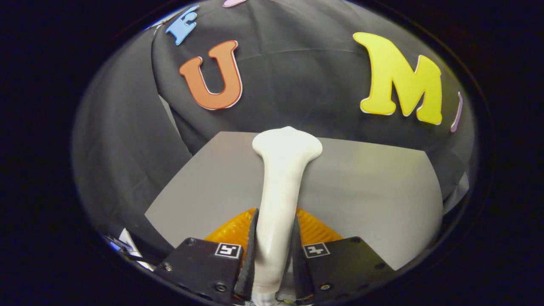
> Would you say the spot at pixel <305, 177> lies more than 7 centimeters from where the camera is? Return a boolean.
true
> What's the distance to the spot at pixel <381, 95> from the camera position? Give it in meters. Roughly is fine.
0.24
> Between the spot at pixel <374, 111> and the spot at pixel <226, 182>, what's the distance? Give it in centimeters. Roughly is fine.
40
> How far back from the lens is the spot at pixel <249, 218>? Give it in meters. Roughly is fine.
0.11
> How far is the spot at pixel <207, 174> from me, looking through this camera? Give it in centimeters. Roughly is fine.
18
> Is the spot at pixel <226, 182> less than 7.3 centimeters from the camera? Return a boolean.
false
